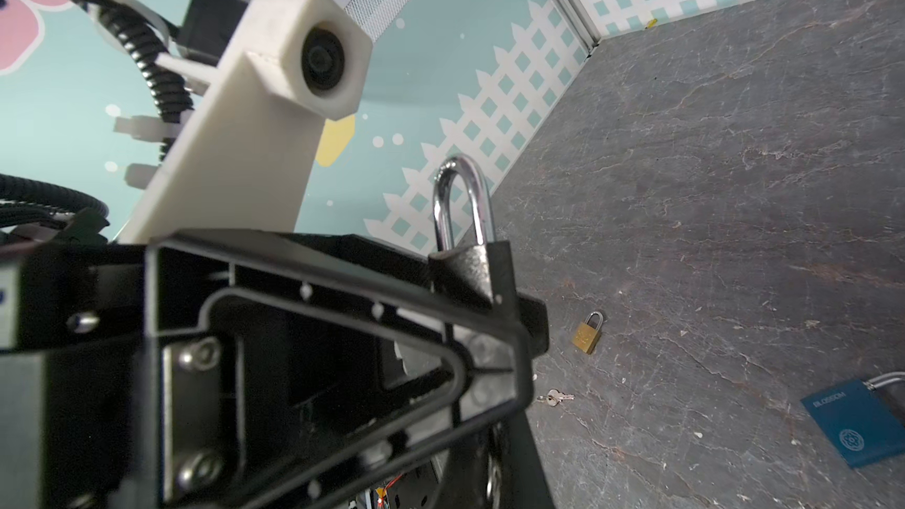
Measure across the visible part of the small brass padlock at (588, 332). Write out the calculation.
Physical size ≈ 4.6 cm
Edge pixels: (580, 349), (599, 311)
Size in the image = sqrt((599 - 580)^2 + (349 - 311)^2) = 42 px
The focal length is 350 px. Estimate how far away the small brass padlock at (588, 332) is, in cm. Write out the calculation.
Depth = focal length * physical size / size in the image = 350 * 4.6 / 42 = 38.3 cm
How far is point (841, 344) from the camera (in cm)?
24.0
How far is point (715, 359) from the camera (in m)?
0.287
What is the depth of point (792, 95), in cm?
36.7
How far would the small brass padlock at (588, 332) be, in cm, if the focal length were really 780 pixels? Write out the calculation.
Depth = focal length * physical size / size in the image = 780 * 4.6 / 42 = 85.4 cm
